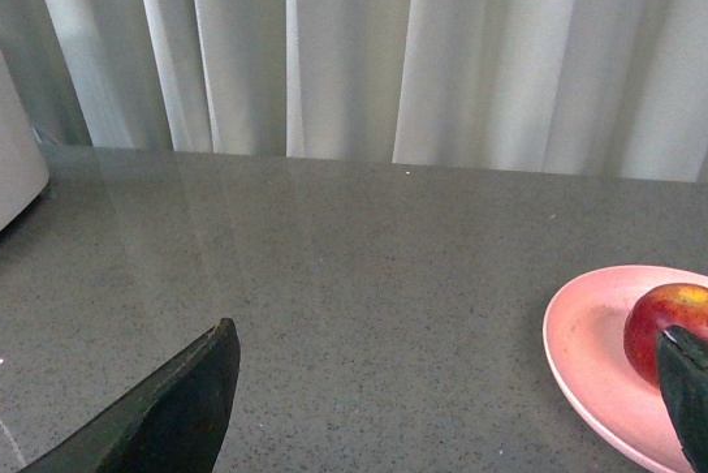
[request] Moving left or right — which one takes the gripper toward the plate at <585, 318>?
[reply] right
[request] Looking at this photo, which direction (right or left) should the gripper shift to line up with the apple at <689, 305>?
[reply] right
